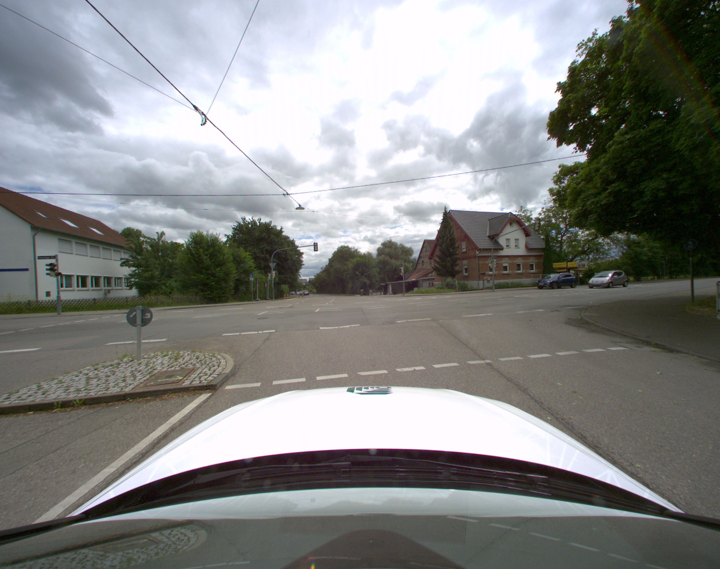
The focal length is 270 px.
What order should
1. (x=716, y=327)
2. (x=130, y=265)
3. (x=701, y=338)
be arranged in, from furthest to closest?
1. (x=130, y=265)
2. (x=716, y=327)
3. (x=701, y=338)

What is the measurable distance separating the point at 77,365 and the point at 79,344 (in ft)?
12.8

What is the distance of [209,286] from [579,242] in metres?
43.4

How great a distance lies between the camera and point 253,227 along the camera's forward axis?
48.6 meters

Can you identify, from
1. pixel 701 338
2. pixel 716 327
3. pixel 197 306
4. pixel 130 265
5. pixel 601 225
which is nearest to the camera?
pixel 701 338

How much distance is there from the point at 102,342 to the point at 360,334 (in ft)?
25.9

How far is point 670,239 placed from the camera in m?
10.7

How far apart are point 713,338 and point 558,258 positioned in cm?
3770

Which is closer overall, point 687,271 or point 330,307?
point 330,307

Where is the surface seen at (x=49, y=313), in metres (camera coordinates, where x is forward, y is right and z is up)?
(18.85, -20.87, -1.90)

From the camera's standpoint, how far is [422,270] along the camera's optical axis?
58.9 meters

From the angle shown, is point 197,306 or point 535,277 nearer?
point 197,306

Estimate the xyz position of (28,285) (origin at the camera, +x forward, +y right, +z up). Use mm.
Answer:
(22931, -27125, -121)

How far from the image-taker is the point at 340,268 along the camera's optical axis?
227ft

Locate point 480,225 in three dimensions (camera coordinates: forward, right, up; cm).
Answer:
(3435, 1538, 733)

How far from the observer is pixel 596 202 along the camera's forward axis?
29.2 ft

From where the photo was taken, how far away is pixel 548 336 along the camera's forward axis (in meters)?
7.03

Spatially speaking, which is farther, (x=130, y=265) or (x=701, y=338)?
(x=130, y=265)

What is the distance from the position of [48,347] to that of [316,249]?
24.7m

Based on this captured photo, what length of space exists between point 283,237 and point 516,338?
57.7 meters

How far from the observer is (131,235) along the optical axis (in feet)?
212

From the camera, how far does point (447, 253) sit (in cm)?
3317

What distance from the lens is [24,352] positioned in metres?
7.67
